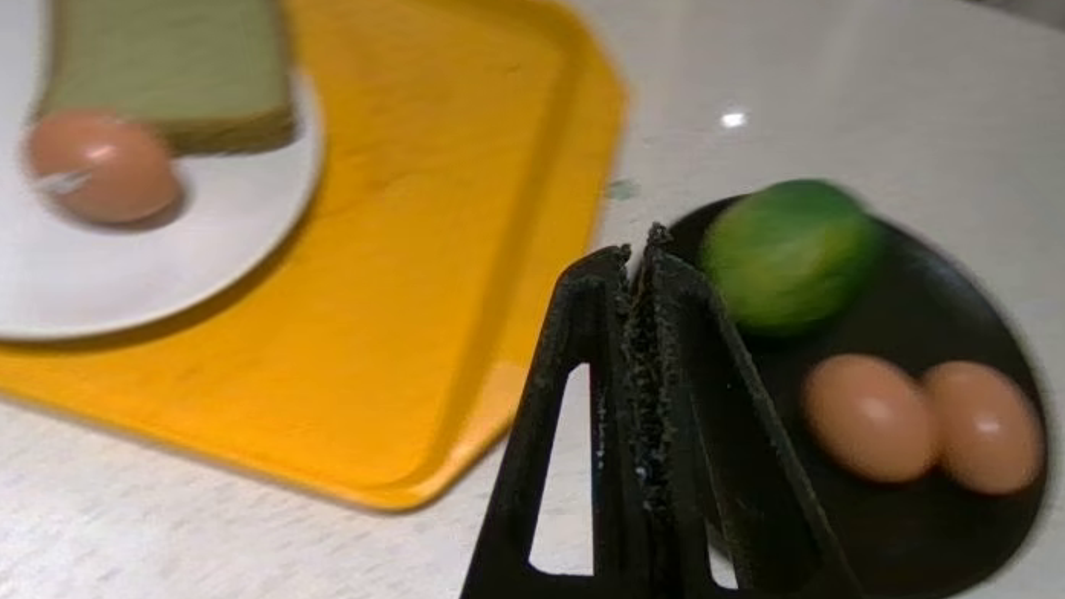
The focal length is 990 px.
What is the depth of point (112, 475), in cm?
36.0
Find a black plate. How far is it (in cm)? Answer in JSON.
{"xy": [929, 535], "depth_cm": 40.6}
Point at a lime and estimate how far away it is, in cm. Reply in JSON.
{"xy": [793, 242], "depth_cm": 39.9}
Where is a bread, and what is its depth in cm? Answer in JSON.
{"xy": [168, 28], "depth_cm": 42.9}
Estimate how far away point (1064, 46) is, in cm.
61.8
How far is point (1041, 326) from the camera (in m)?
0.493
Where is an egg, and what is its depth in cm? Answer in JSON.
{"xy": [868, 413], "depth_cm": 39.5}
